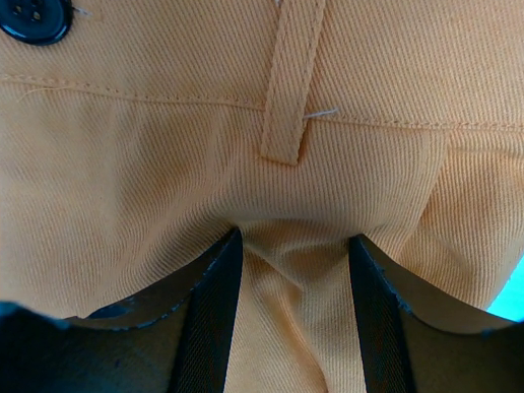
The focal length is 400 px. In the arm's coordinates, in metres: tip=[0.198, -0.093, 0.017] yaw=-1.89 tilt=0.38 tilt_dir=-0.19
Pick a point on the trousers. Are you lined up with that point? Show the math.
Trousers: at (179, 153)
Going straight down, the gripper lands at: (293, 241)
Gap right in the image ≈ -0.040 m
Gap up in the image ≈ 0.034 m
Image right, in the arm's axes = (cos(yaw), sin(yaw)) = (cos(-1.89), sin(-1.89)) = (-0.314, -0.949)
Image up, in the arm's axes = (-sin(yaw), cos(yaw)) = (0.949, -0.314)
Move = gap right × image right + gap up × image up = -0.040 × (-0.314, -0.949) + 0.034 × (0.949, -0.314) = (0.045, 0.027) m
Goal = tip + move = (0.198, -0.093) + (0.045, 0.027) = (0.243, -0.066) m
Distance to move = √(0.045² + 0.027²) = 0.052 m
Lined up (within 0.02 m)? 0.052 ≥ 0.02, so no
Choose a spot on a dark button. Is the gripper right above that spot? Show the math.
Dark button: at (25, 2)
Going straight down, the gripper lands at: (293, 241)
Gap right in the image ≈ -0.079 m
Gap up in the image ≈ 0.081 m
Image right, in the arm's axes = (cos(yaw), sin(yaw)) = (cos(-1.89), sin(-1.89)) = (-0.314, -0.949)
Image up, in the arm's axes = (-sin(yaw), cos(yaw)) = (0.949, -0.314)
Move = gap right × image right + gap up × image up = -0.079 × (-0.314, -0.949) + 0.081 × (0.949, -0.314) = (0.102, 0.050) m
Goal = tip + move = (0.198, -0.093) + (0.102, 0.050) = (0.300, -0.043) m
Distance to move = √(0.102² + 0.050²) = 0.114 m
Lined up (within 0.02 m)? 0.114 ≥ 0.02, so no
